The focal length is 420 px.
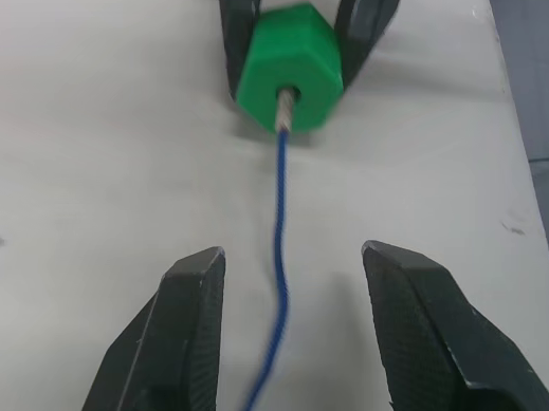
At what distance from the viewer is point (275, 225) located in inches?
4.99

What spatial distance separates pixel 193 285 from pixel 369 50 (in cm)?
10.1

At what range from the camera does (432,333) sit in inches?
2.51

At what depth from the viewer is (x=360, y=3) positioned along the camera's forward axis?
132 millimetres

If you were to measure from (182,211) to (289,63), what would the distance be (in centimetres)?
5.4

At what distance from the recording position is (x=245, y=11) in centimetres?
13.0

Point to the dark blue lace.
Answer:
(279, 210)

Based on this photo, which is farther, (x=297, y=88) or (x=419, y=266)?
(x=297, y=88)

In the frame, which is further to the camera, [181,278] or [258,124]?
[258,124]

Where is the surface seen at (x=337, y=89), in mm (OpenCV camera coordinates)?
(19, -35, 127)

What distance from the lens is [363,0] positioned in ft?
0.433

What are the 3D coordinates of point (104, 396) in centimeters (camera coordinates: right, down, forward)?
(-2.4, 2.7, 5.7)

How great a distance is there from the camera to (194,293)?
70 mm

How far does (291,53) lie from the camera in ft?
0.394

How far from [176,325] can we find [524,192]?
13.7 centimetres

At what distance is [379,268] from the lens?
0.278 ft

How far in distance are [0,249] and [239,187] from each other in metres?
0.073

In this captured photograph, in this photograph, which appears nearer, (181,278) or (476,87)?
(181,278)
